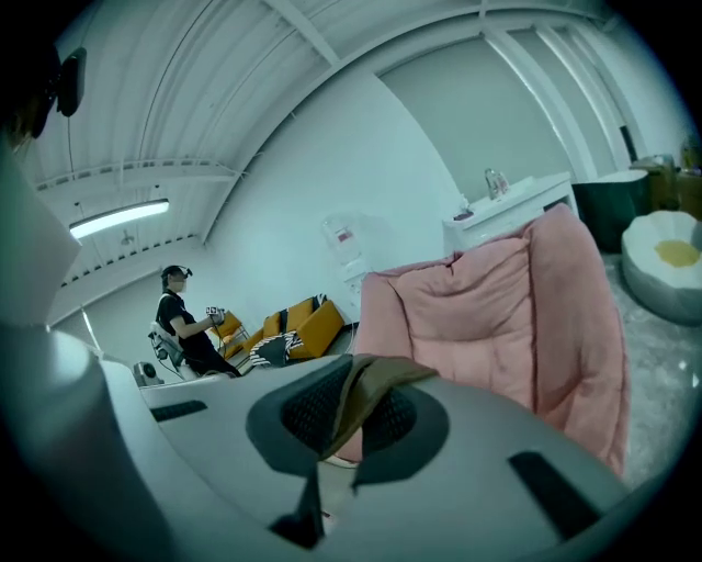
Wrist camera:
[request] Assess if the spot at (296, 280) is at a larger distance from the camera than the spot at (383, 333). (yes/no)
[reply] yes
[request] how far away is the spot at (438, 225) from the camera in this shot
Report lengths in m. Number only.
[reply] 1.36
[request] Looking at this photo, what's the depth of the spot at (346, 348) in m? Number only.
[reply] 1.76
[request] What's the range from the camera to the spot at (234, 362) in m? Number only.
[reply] 2.34
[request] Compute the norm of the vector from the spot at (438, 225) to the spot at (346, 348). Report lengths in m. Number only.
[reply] 1.57
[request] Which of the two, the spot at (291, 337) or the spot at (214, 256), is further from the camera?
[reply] spot at (214, 256)
